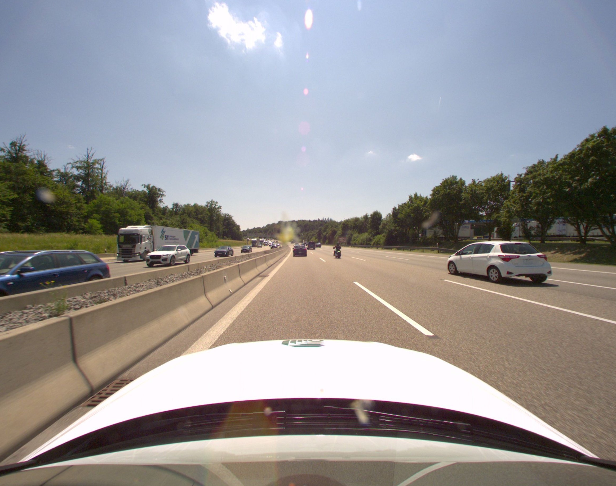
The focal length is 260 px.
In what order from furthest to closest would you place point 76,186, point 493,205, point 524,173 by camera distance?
point 76,186
point 493,205
point 524,173

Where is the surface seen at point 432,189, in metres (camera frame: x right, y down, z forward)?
(20.31, -8.67, 42.92)

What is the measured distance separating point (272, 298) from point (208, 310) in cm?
192

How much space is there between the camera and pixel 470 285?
887 centimetres

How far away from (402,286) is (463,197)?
36.5 meters

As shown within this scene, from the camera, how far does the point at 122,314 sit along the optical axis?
10.8ft

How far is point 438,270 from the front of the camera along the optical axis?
534 inches

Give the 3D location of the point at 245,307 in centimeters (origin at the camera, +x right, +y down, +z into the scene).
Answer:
(-155, 156, 627)

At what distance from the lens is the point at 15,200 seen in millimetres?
39140

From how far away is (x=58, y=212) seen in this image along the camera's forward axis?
43858 mm

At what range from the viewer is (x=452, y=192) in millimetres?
39892

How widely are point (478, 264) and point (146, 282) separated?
11.4 meters

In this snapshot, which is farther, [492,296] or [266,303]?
[492,296]

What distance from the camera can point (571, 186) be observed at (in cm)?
2263

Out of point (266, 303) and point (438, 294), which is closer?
point (266, 303)

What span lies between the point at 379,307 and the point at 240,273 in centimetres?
557

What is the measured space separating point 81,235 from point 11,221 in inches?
336

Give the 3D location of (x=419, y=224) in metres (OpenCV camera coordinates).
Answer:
(23.92, -3.87, 56.52)

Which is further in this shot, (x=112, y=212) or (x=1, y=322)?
(x=112, y=212)

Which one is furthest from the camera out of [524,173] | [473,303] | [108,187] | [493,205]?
[108,187]

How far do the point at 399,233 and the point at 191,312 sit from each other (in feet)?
204

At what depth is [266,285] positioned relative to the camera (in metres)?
9.62

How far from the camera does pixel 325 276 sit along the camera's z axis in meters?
12.0
